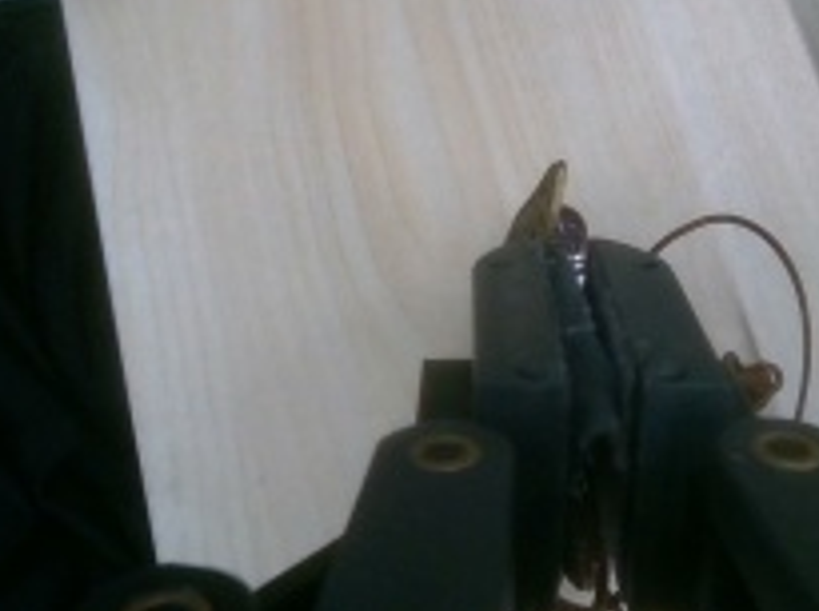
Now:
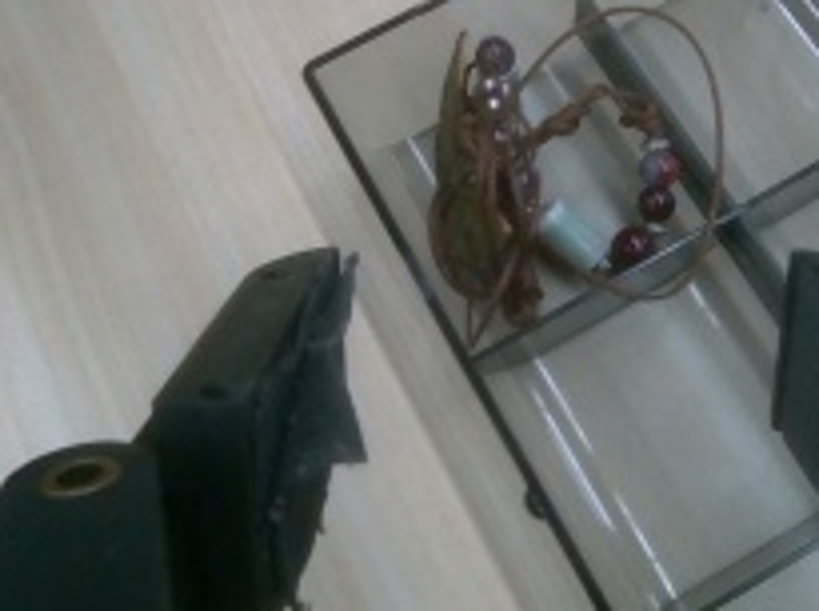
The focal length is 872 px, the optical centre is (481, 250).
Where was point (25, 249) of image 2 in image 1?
out of view
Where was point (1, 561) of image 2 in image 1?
on the gripper
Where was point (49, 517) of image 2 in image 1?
on the gripper
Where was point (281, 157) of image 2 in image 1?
out of view
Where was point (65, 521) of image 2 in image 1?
on the gripper
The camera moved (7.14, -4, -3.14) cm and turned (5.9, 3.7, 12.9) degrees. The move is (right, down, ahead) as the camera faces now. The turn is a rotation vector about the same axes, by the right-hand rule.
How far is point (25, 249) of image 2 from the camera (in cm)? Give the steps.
Match in image 1: out of view, so can't triangulate
Depth ≈ 20.8 cm
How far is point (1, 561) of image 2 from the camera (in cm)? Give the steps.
Match in image 1: it moves with the camera, so can't triangulate
Depth ≈ 5.7 cm
